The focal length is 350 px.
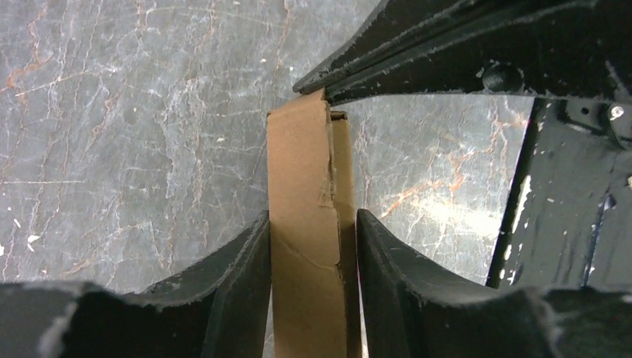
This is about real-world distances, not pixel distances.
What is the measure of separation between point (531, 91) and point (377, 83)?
42 mm

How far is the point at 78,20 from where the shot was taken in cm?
29.2

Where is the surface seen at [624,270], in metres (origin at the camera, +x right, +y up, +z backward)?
(0.227, -0.068, -0.256)

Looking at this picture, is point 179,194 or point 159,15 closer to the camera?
point 179,194

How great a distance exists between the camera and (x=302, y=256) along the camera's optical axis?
0.121 metres

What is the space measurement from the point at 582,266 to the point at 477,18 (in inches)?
10.39

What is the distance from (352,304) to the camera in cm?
12.0

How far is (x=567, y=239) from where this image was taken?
262mm

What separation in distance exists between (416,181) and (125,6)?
28.0cm

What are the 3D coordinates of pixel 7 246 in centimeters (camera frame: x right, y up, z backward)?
(-23.1, -5.0, -26.5)

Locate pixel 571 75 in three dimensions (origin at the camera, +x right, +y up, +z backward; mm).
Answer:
(49, 20, -66)

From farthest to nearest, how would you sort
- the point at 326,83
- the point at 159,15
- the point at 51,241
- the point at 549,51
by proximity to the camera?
the point at 159,15
the point at 51,241
the point at 326,83
the point at 549,51

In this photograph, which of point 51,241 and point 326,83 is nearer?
point 326,83

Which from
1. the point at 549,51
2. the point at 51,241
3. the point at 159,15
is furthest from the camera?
the point at 159,15

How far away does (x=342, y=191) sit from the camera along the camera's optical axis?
0.413ft

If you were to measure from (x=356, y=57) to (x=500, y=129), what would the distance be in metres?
0.218

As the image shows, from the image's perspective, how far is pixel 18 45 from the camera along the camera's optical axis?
0.949ft

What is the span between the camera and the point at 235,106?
28.0cm

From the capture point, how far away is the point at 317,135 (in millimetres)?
119

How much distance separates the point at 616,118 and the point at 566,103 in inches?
1.50

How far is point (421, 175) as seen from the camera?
0.271 m

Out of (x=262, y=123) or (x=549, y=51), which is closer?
(x=549, y=51)

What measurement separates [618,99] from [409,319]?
5.3 centimetres
